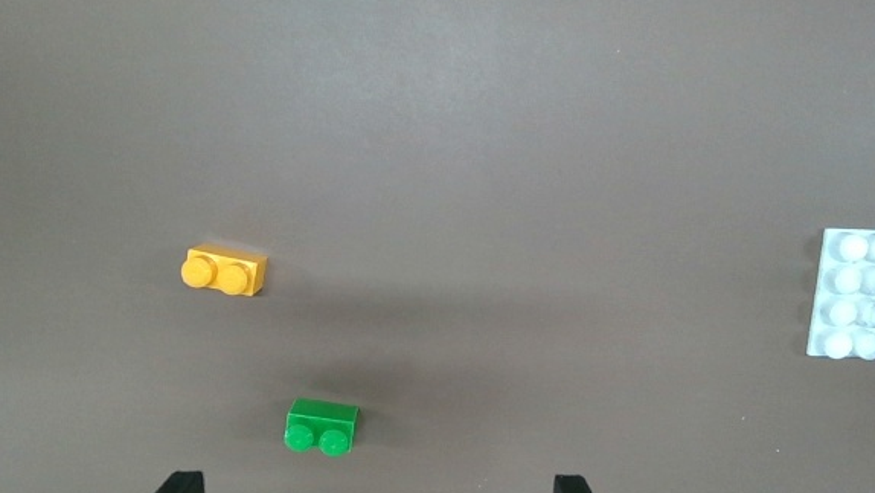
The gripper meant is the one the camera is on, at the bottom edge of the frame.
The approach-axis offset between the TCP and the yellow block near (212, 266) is 0.355 meters.
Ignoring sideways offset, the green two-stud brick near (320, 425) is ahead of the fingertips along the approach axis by 0.370 meters.
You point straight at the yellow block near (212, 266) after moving 0.171 meters left and 0.030 meters up.
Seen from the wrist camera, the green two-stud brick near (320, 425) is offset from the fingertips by 0.081 meters left.
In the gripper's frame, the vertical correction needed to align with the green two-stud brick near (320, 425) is 0.118 meters down.
